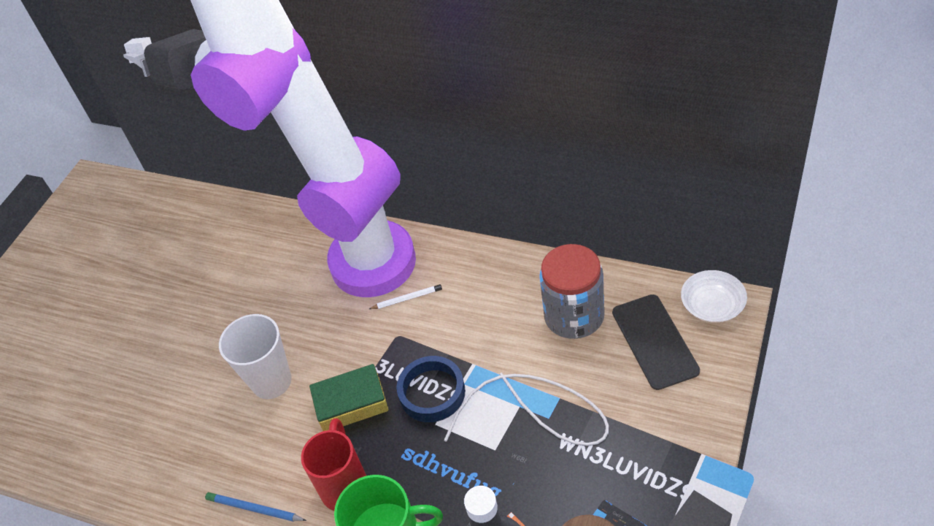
1. depth of the spot at (918, 216)
2.53 m.
2. In this picture, how far from the camera is the pen at (253, 507)?
The depth is 1.26 m.
3. The pencil at (407, 296) is how far from the camera?
Roughly 1.45 m from the viewpoint.
4. What's the distance from my viewpoint to the jar at (572, 291)?
Its depth is about 1.28 m.
5. Let me know how far beyond the spot at (346, 469) the spot at (117, 132) sits along the viewing direction.
2.00 m.
6. distance from the pen at (253, 507) to the pencil at (407, 296)?
Approximately 0.38 m.
7. What's the camera depth reading for the spot at (274, 489)?
1.28 m or so.
